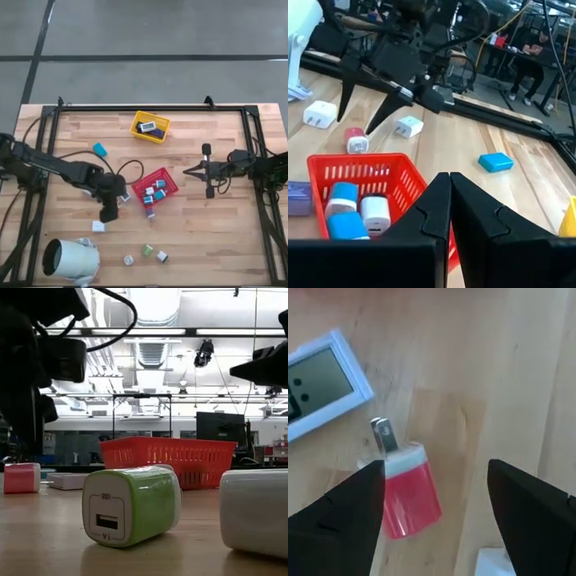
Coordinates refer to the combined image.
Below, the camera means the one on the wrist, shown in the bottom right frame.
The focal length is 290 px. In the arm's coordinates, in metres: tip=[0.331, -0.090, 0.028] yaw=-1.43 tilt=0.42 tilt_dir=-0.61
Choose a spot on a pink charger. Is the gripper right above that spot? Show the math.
Pink charger: pixel (410, 497)
Where the gripper would land: (426, 463)
Error right in the picture ≈ -0.008 m
Error up in the picture ≈ -0.014 m
Picture right, in the arm's axes = (cos(yaw), sin(yaw)) = (cos(-1.43), sin(-1.43)) = (0.140, -0.990)
Picture up, in the arm's axes = (-sin(yaw), cos(yaw)) = (0.990, 0.140)
Move = error right × picture right + error up × picture up = -0.008 × (0.140, -0.990) + (-0.014) × (0.990, 0.140) = (-0.015, 0.006) m
Target = tip + move = (0.331, -0.090) + (-0.015, 0.006) = (0.316, -0.084) m
Distance to move = √((-0.015)² + 0.006²) = 0.016 m
Lined up (within 0.02 m)? 0.016 < 0.02, so yes
